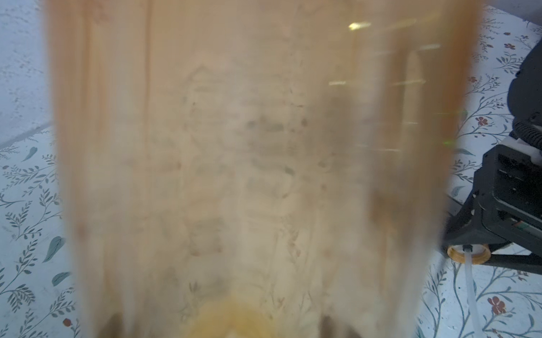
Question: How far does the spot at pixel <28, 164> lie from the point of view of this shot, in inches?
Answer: Depth: 11.9 inches.

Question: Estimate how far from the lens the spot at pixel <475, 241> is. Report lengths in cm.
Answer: Approximately 25.4 centimetres.

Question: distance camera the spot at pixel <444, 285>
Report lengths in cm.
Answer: Close to 27.0 centimetres.

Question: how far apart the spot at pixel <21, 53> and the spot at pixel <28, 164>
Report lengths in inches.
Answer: About 5.9 inches, straight-line.

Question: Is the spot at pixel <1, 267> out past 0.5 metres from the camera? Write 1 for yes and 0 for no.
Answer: 0

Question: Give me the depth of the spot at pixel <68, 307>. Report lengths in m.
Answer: I'd say 0.217 metres.

